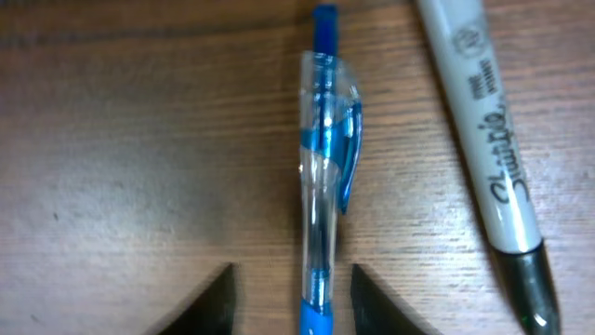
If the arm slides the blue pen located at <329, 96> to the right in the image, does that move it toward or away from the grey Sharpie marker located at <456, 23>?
toward

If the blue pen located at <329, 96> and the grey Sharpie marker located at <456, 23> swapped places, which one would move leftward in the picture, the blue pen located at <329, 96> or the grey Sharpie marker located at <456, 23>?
the grey Sharpie marker

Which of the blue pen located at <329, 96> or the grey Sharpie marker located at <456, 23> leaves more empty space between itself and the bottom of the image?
the grey Sharpie marker

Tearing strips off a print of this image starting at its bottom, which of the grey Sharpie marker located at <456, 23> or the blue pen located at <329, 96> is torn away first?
the blue pen

